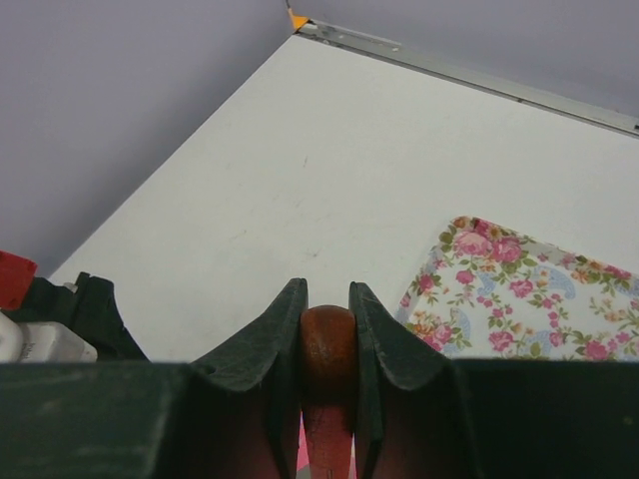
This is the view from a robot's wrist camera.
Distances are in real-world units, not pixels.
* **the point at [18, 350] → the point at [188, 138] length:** 577 mm
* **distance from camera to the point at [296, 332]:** 98 mm
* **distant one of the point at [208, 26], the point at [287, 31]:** the point at [287, 31]
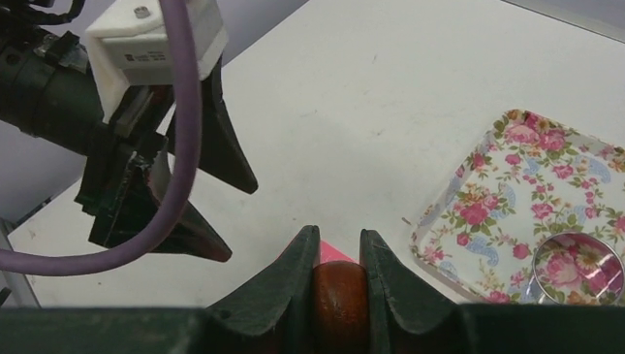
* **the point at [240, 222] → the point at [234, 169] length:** 174 mm
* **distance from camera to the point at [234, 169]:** 325 mm
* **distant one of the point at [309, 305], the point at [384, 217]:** the point at [384, 217]
